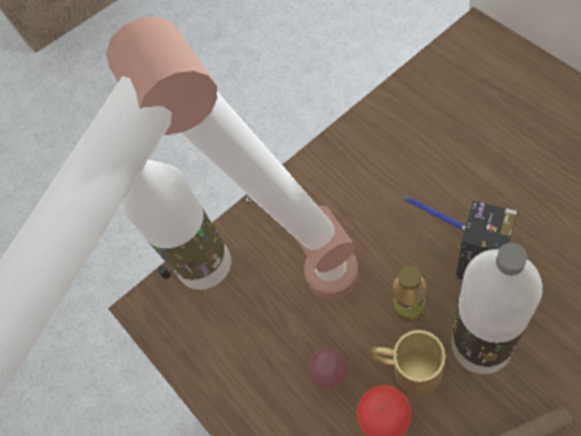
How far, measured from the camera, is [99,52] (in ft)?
8.55

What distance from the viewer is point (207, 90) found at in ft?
1.59

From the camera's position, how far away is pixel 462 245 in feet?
2.73

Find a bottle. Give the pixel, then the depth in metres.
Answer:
[495,307], 0.654 metres

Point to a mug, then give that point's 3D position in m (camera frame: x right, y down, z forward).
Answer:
(414, 361), at (0.180, 0.208, 0.885)

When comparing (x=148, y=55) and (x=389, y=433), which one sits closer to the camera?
(x=148, y=55)

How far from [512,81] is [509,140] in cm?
13.1

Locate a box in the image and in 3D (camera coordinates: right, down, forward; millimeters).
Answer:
(484,232), at (266, 20, 822)

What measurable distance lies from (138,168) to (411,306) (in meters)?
0.50

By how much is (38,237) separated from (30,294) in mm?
38

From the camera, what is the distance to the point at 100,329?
2.02 metres

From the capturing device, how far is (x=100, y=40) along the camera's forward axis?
8.655ft

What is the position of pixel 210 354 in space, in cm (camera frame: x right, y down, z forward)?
(-11.7, 20.3, 94.9)

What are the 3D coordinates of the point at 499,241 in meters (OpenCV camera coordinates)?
(0.283, 0.032, 0.813)

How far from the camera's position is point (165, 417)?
73.16 inches

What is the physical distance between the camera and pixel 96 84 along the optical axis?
8.281 feet

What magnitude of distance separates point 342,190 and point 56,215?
650 millimetres

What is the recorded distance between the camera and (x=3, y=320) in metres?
0.42
